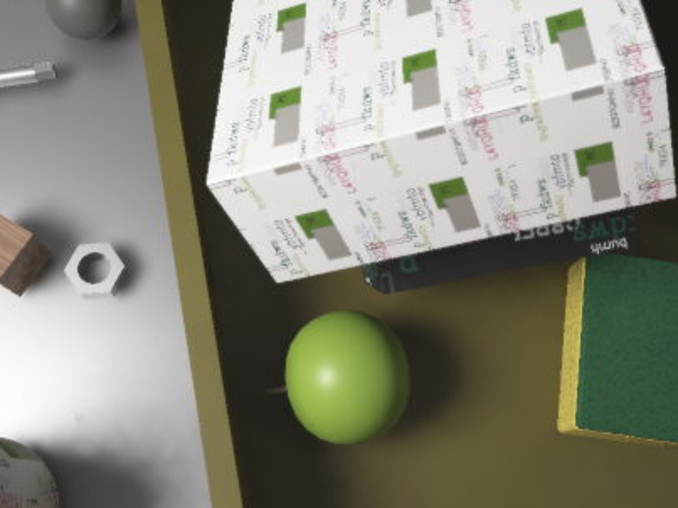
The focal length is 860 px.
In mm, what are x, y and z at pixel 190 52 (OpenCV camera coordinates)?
(-82, -112, 481)

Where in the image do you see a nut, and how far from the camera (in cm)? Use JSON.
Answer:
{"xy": [86, 258], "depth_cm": 44.0}

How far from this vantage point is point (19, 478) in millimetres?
362

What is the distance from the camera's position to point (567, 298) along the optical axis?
45.0 cm

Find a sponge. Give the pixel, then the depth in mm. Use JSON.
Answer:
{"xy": [631, 350], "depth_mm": 413}

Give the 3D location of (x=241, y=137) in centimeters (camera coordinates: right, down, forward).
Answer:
(-3.5, -4.2, 30.7)

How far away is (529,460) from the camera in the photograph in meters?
0.431

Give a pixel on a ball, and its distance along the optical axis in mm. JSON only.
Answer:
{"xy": [83, 0], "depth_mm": 448}

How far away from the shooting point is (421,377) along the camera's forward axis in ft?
1.441

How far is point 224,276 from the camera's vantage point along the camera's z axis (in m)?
0.448

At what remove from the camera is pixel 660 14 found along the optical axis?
1.612 ft

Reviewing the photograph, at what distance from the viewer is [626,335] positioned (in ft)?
1.360

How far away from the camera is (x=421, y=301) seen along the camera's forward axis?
45.0 cm
